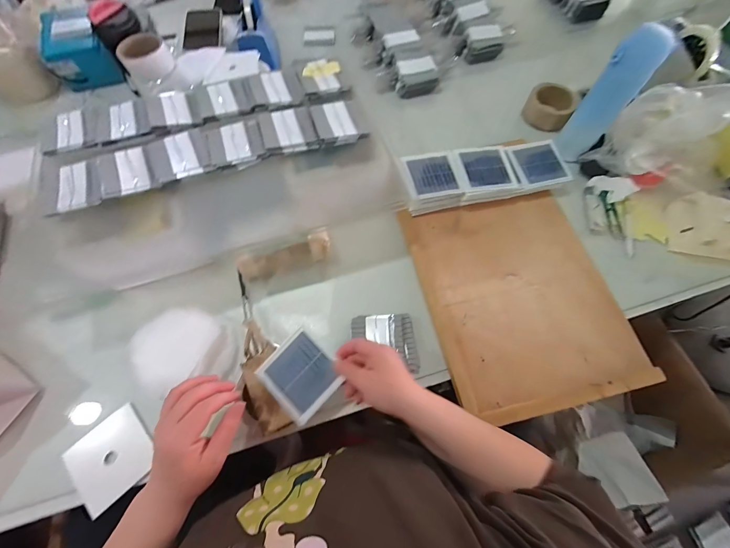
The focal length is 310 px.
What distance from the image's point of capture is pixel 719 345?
1.321 m

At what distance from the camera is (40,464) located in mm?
427

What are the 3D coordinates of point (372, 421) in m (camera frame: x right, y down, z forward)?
(0.020, 0.381, 0.804)

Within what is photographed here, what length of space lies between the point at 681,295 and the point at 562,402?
0.998ft

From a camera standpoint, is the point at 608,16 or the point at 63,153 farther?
the point at 608,16

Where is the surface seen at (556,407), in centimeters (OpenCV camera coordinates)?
(26.6, 18.6, 43.3)

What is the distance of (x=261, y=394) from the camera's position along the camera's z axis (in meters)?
0.421

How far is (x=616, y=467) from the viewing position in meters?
0.645

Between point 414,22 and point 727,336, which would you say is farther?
point 727,336

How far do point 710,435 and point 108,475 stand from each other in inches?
46.83

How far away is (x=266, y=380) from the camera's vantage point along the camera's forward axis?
0.420 m

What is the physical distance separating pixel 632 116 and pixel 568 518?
0.715 metres

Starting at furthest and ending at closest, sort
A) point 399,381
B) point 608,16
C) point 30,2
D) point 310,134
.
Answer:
point 608,16 > point 30,2 > point 310,134 > point 399,381

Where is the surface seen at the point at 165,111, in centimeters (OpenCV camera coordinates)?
(-32.4, -26.4, 50.7)

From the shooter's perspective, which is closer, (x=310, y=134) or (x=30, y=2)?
(x=310, y=134)

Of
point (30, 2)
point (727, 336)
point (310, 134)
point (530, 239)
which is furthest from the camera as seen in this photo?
point (727, 336)

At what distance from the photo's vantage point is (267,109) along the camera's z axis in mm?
518

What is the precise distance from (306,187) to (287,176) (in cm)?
3.3

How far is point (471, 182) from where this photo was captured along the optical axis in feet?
1.816

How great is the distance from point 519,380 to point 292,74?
0.631 m

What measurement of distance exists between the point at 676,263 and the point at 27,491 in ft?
3.411

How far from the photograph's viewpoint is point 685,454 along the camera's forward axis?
78.0 centimetres

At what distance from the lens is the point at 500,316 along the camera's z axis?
50.4 cm
